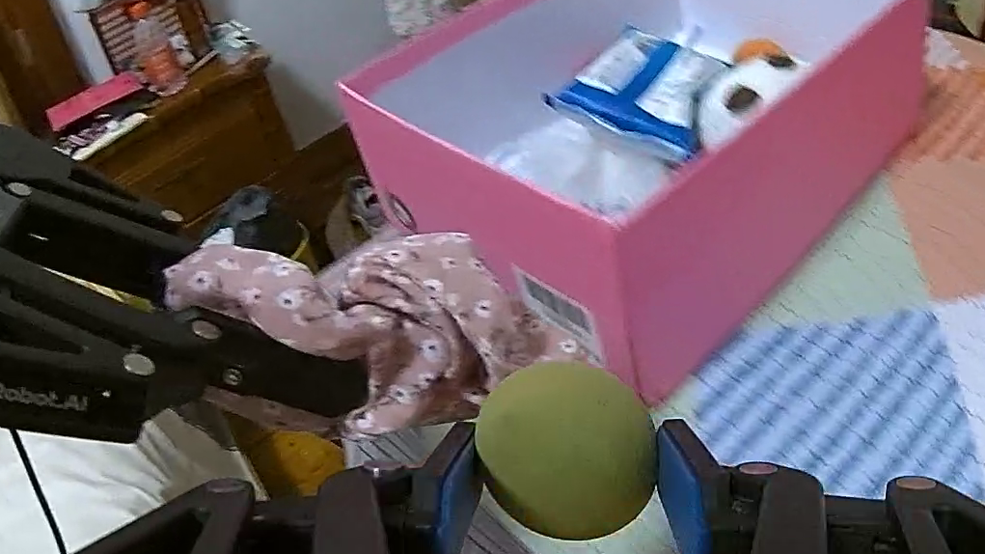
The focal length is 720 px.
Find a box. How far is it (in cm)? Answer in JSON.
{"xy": [655, 286], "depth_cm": 26.8}
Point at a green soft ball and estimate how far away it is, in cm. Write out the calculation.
Position in the image: (564, 438)
Opposite edges: (565, 362), (565, 539)
Size in pixels = 539 - 362 = 177 px
True size ≈ 3.3 cm
Depth = focal length × true size / size in pixels = 720 × 3.3 / 177 = 13.4 cm
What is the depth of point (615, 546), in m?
0.27
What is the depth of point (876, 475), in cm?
27.0
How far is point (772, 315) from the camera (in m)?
0.34
